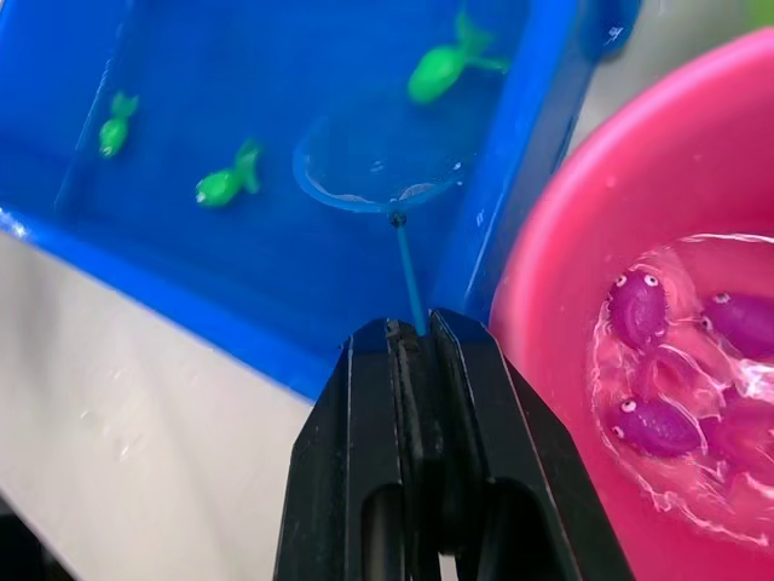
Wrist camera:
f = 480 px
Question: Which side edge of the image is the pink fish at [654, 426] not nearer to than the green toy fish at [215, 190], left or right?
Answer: Left

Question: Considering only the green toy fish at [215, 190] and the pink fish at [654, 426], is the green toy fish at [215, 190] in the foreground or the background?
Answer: The background

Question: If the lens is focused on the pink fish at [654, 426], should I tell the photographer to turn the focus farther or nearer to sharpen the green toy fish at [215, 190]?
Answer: Farther

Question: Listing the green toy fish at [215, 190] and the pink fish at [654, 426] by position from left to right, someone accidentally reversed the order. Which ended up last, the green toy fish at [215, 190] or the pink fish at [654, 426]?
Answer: The green toy fish

